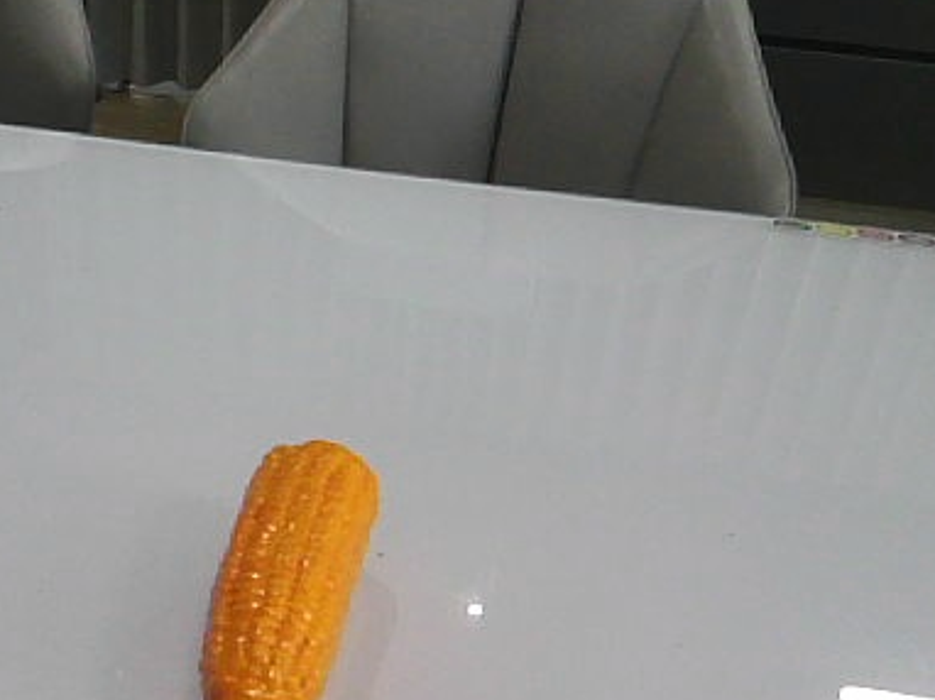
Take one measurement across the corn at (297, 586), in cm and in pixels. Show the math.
Physical size: about 4.1 cm
Opposite edges: (223, 565), (349, 602)
Size in pixels = sqrt((349 - 223)^2 + (602 - 565)^2) = 131 px
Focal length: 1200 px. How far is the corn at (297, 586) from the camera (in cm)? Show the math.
Distance from the camera = focal length * physical size / size in pixels = 1200 * 4.1 / 131 = 37.6 cm
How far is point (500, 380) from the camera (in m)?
0.59
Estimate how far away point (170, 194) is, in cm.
79.7
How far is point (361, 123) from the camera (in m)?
1.01
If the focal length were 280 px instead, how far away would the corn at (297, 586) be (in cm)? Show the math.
Distance from the camera = focal length * physical size / size in pixels = 280 * 4.1 / 131 = 8.8 cm
